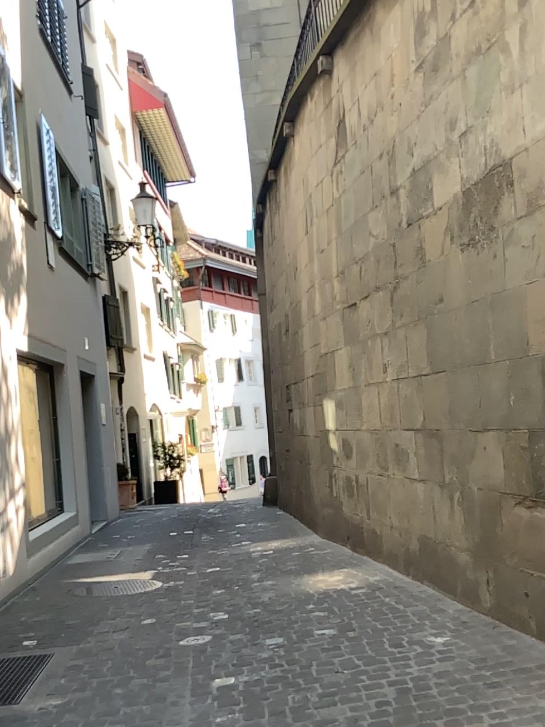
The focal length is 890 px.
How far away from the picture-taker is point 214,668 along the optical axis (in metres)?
4.43

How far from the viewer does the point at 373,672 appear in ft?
13.3

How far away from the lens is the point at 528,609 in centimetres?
437

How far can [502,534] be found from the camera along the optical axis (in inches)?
182

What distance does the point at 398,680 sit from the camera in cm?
390

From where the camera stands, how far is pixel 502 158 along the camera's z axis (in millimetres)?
4460

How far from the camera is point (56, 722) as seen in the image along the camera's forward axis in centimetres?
386

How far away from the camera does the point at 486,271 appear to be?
15.6ft

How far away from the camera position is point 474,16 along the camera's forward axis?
4723 millimetres
